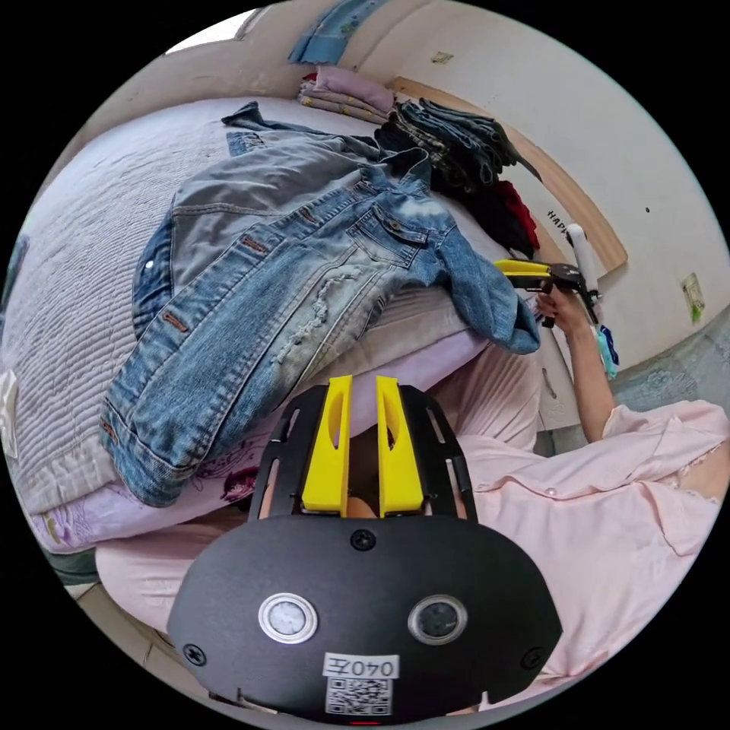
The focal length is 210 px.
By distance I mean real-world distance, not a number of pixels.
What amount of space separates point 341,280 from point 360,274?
0.087 ft

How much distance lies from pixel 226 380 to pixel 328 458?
0.374 feet

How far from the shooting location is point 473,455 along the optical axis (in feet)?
1.05

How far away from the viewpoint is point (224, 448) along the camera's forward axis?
0.12 meters

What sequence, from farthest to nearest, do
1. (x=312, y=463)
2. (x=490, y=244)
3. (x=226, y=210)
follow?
(x=490, y=244)
(x=226, y=210)
(x=312, y=463)

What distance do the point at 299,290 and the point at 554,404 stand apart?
3.814ft

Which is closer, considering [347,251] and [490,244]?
[347,251]

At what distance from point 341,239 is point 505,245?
2.796 ft

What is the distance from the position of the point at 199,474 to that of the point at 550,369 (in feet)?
3.82

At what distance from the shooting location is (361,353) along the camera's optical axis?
0.776ft

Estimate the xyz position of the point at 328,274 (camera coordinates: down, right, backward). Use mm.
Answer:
(-103, -43, -212)

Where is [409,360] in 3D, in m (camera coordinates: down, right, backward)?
(-0.015, 0.052, -0.274)

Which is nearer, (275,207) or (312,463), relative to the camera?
(312,463)

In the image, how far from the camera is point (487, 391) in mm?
451

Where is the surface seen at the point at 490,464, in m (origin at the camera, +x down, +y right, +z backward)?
(0.145, 0.190, -0.286)

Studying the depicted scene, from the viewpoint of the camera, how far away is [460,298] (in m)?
0.34

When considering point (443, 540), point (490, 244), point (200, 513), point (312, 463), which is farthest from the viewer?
point (490, 244)

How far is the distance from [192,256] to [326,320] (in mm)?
166

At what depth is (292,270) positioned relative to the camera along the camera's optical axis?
0.19 metres

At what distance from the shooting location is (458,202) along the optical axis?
690mm

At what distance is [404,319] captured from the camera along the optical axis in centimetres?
28.4

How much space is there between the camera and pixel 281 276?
0.612 ft

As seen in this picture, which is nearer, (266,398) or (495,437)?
(266,398)
